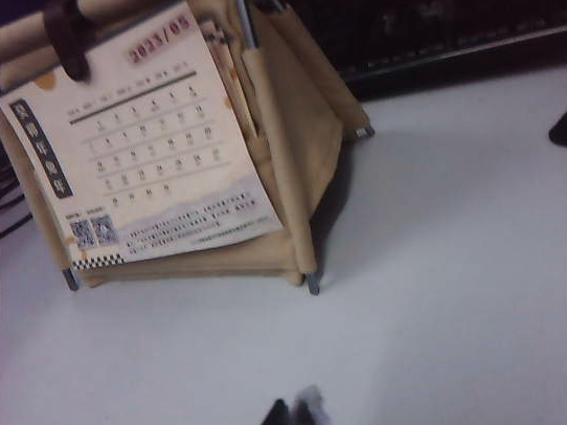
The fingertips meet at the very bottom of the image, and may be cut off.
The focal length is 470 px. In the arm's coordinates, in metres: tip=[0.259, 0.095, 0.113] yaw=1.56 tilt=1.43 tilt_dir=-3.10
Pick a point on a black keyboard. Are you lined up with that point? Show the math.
Black keyboard: at (454, 24)
Going straight down, the gripper lands: below the image
Offset right in the image ~ 0.073 m
Offset up in the image ~ 0.281 m
Image right, in the arm's axes = (cos(yaw), sin(yaw)) = (cos(1.56), sin(1.56)) = (0.011, 1.000)
Image up, in the arm's axes = (-sin(yaw), cos(yaw)) = (-1.000, 0.011)
Move = offset right * image right + offset up * image up = 0.073 * (0.011, 1.000) + 0.281 * (-1.000, 0.011) = (-0.280, 0.076) m
Goal = tip + move = (0.259, 0.095) + (-0.280, 0.076) = (-0.021, 0.171) m
Distance to move = sqrt((-0.280)**2 + 0.076**2) = 0.290 m
Lined up (within 0.02 m)? 0.290 >= 0.02, so no
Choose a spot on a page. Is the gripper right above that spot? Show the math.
Page: at (152, 149)
Going straight down, the gripper lands: below the image
Offset right in the image ~ -0.098 m
Offset up in the image ~ 0.163 m
Image right, in the arm's axes = (cos(yaw), sin(yaw)) = (cos(1.56), sin(1.56)) = (0.011, 1.000)
Image up, in the arm's axes = (-sin(yaw), cos(yaw)) = (-1.000, 0.011)
Move = offset right * image right + offset up * image up = -0.098 * (0.011, 1.000) + 0.163 * (-1.000, 0.011) = (-0.164, -0.096) m
Goal = tip + move = (0.259, 0.095) + (-0.164, -0.096) = (0.095, -0.001) m
Distance to move = sqrt((-0.164)**2 + (-0.096)**2) = 0.190 m
Lined up (within 0.02 m)? 0.190 >= 0.02, so no
